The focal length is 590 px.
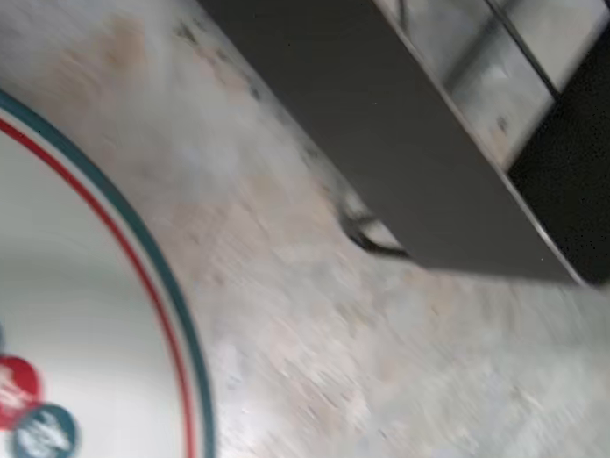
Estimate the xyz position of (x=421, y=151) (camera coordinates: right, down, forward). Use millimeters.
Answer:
(24, -15, 139)

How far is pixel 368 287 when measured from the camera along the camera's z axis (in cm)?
20.7

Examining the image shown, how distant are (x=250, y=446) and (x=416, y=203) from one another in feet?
0.288

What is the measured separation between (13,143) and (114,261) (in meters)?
0.037

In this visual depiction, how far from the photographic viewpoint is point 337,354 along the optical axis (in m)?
0.202

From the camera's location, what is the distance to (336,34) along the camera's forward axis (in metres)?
0.125

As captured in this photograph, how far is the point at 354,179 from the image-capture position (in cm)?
16.6

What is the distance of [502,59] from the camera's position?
23.1 centimetres

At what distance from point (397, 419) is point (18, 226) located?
0.472 feet

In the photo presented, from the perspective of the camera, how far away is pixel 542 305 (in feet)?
0.823

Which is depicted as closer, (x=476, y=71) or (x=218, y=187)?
(x=218, y=187)

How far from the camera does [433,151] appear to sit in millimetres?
137

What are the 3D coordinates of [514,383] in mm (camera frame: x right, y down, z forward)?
(78, 57, 246)

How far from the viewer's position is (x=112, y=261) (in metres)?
0.146

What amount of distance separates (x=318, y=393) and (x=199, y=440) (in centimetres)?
5.1

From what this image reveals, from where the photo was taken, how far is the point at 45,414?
0.149m

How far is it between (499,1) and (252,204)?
115 millimetres

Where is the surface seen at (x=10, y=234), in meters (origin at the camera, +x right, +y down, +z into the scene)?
(-0.077, 0.001, 0.141)

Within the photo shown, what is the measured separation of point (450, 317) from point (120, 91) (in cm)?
13.9
